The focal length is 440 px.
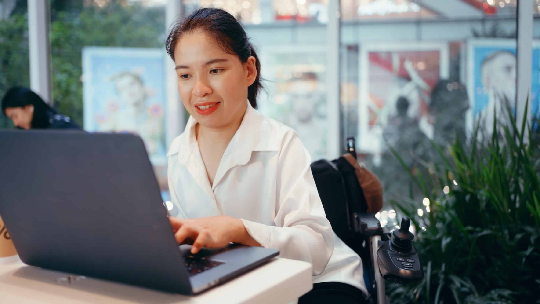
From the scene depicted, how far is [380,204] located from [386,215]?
131 centimetres

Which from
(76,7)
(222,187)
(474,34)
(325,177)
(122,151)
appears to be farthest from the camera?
(76,7)

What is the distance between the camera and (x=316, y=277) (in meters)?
1.10

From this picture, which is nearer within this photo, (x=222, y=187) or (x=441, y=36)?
(x=222, y=187)

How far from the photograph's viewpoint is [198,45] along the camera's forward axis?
3.53ft

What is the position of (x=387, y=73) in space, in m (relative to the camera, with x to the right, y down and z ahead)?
(0.89, -0.60, 3.32)

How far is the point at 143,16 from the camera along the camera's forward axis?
3867mm

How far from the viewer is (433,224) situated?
222cm

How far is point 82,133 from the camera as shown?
583 millimetres

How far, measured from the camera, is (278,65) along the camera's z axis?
3.57 metres

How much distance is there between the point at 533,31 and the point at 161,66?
9.56 ft

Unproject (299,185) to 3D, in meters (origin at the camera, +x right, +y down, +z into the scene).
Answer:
(0.07, 0.08, 1.04)

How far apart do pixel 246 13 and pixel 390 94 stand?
1.34 meters

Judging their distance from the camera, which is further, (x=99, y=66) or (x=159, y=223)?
(x=99, y=66)

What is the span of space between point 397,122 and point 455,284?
158 cm

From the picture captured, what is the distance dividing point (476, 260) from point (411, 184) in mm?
867

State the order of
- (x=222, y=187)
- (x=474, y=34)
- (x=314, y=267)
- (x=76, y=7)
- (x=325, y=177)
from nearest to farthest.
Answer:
1. (x=314, y=267)
2. (x=222, y=187)
3. (x=325, y=177)
4. (x=474, y=34)
5. (x=76, y=7)

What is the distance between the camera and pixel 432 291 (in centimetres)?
208

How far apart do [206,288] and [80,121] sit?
12.3 ft

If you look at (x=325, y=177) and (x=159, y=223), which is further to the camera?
(x=325, y=177)

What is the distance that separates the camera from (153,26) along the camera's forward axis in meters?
3.88

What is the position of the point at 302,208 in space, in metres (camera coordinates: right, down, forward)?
(0.07, 0.13, 0.99)

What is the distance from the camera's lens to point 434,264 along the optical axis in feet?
6.97
